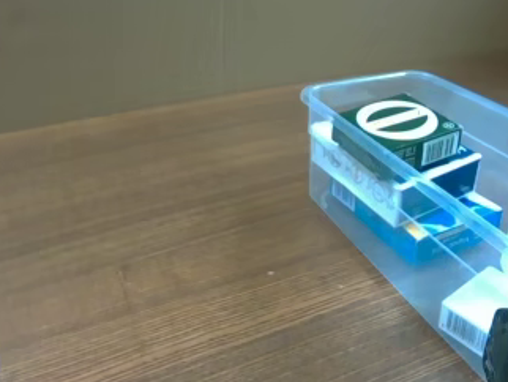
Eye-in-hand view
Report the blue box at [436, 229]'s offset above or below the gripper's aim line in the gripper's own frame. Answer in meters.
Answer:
down by 0.104 m
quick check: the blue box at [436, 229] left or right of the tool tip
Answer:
right
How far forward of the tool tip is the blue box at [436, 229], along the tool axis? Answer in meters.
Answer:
0.184 m
